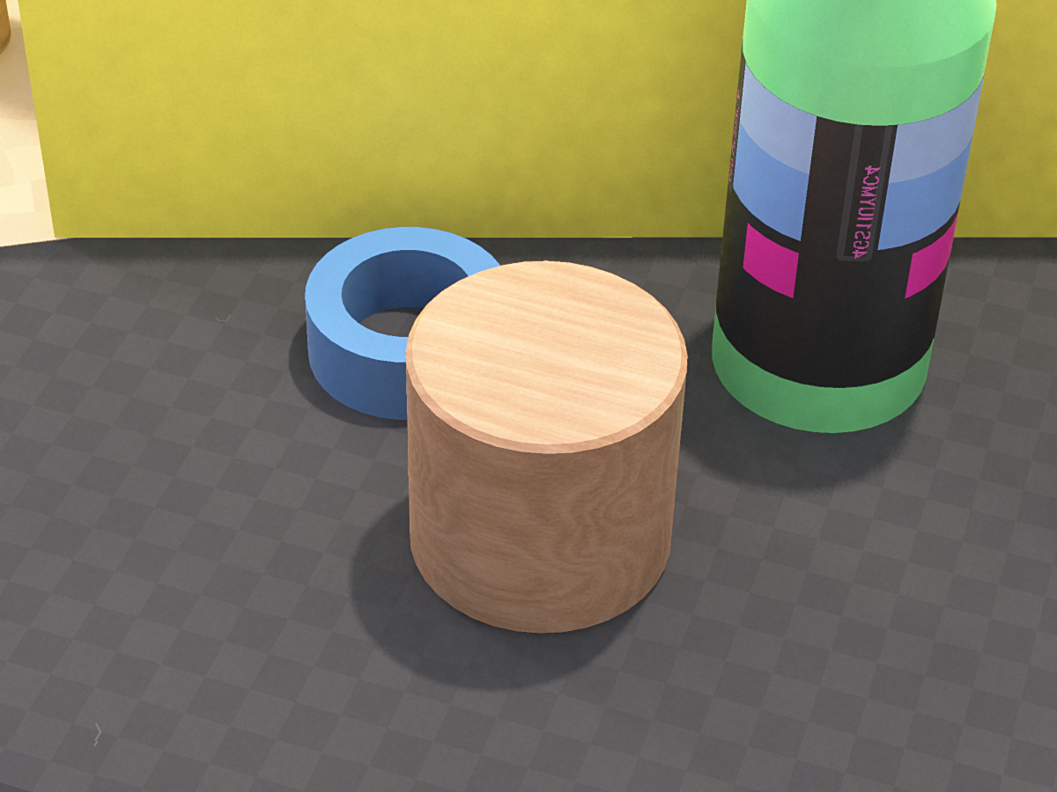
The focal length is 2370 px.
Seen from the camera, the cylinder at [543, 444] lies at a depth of 48 cm.
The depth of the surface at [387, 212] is 61 cm.
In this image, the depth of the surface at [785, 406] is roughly 57 cm.
